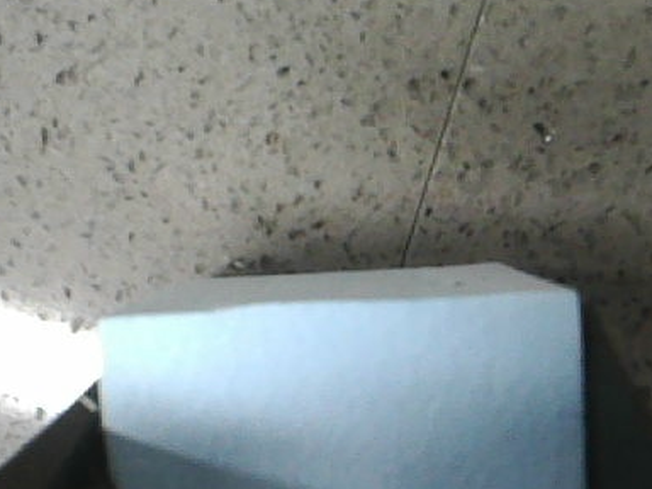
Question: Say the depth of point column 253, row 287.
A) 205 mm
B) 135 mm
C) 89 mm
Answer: B

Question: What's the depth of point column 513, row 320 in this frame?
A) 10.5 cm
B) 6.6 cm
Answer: A

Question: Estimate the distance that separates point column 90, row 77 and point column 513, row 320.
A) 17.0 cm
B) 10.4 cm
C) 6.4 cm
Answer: B

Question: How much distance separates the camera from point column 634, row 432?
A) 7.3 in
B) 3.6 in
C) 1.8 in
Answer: B

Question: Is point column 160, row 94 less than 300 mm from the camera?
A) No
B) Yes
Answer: B

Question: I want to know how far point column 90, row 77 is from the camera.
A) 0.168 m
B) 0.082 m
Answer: A

